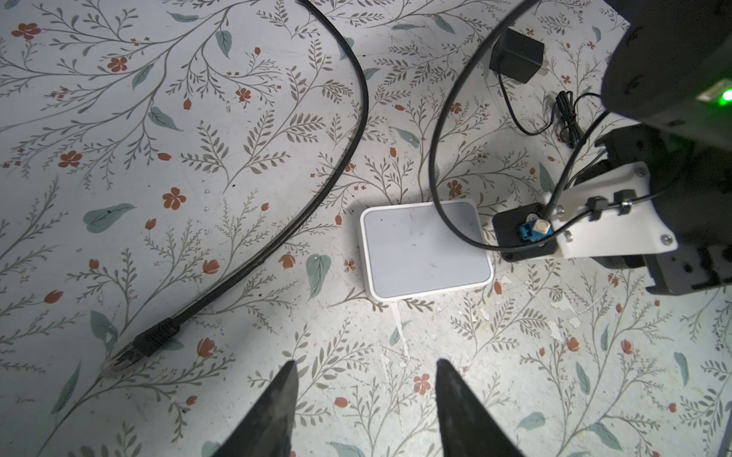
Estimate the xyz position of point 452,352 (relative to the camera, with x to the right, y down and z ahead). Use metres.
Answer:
(0.070, 0.094, 0.209)

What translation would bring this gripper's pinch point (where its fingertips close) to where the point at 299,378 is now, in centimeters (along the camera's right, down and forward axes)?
(-4.7, 5.0, 9.2)

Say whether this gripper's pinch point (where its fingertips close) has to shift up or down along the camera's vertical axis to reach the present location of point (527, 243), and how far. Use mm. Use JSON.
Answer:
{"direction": "up", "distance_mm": 41}

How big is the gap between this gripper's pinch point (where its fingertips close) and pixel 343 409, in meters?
0.116

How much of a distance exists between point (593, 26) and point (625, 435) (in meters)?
0.462

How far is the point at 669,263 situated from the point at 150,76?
406 millimetres

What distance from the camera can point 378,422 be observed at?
0.612 feet

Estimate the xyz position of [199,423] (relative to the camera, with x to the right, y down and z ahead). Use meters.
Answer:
(-0.110, 0.120, 0.169)

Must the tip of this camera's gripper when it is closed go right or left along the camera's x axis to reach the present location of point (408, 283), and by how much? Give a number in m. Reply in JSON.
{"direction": "right", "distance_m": 0.033}

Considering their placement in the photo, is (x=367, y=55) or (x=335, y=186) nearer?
(x=335, y=186)

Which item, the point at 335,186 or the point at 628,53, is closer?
the point at 628,53

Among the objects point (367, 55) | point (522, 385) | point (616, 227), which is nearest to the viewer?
point (616, 227)

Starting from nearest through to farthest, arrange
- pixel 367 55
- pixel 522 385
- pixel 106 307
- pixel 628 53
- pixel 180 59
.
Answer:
pixel 628 53 → pixel 106 307 → pixel 522 385 → pixel 180 59 → pixel 367 55

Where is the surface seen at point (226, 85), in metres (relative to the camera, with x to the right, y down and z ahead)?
(-0.130, -0.125, 0.239)

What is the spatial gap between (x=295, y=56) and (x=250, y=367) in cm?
26.8

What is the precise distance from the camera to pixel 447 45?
0.302 meters

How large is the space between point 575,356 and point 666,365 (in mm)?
96

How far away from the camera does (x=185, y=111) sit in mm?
225

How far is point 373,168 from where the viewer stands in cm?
24.2

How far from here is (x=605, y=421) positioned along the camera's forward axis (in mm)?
214

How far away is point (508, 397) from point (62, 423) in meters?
0.305

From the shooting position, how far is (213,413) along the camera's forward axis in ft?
0.563

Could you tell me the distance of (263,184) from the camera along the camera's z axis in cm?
22.0

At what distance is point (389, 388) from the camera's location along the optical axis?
19.4 centimetres

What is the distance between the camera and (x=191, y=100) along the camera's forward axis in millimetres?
229

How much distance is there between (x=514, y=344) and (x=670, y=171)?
0.151 m
